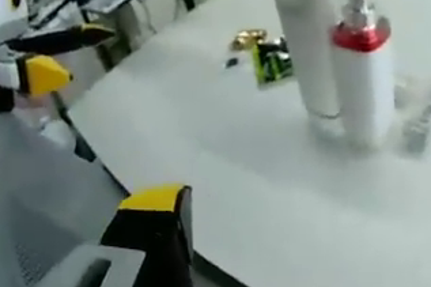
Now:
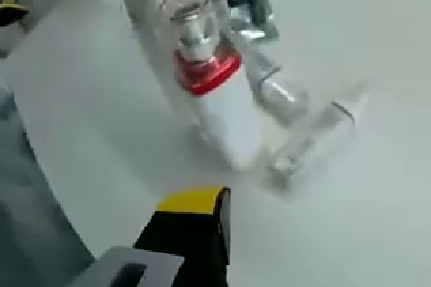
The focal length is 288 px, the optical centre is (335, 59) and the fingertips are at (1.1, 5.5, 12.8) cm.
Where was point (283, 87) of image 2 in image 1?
[393, 79]
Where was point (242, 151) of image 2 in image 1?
[380, 126]
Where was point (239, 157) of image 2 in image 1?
[378, 131]
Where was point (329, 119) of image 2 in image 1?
out of view
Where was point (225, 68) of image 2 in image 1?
[384, 31]
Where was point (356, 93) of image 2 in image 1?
out of view
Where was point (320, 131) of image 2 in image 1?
out of view
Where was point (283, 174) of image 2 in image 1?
[419, 135]
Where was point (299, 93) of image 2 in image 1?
[407, 79]
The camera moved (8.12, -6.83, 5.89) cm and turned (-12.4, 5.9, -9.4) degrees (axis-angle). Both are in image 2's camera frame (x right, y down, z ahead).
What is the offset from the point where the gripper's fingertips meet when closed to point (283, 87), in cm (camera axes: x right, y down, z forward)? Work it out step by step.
Match in image 1: (393, 79)
Lens distortion: small
Without the rotation = (393, 79) rotated by (12.4, -5.9, 9.4) degrees = (364, 23)
Disparity in x = 364 − 283 = 81 px
Pixels from centre = 364 − 335 = 29 px
Depth = (focal length × move right − pixels from centre × move ahead) / disparity = (288 × 8.12 − 29 × 5.89) / 81 = (2338.56 − 170.81) / 81 = 2167.75 / 81 = 26.8 cm
Right of the camera = (x − centre x) × depth / focal length = (283 − 335) × 26.8 / 288 = -4.8 cm
Down from the camera = (y − centre y) × depth / focal length = (87 − 59) × 26.8 / 288 = 2.6 cm
From the fingertips = (right, down, depth) − fingertips = (-4.8, 2.6, 26.8) − (1.1, 5.5, 12.8) = (-5.9, -2.9, 14.0) cm
Would closing now pinch that exact spot? no
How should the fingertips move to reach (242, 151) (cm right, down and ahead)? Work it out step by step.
Match in image 1: (380, 126)
Lens distortion: too large to triangulate
Estimated depth ≈ 20.4 cm
Right of the camera ≈ -7.1 cm
Down from the camera ≈ 7.1 cm
From the fingertips = (right, down, depth) − fingertips = (-7.1, 7.1, 20.4) − (1.1, 5.5, 12.8) = (-8.2, 1.6, 7.6) cm
Would closing now pinch that exact spot? no
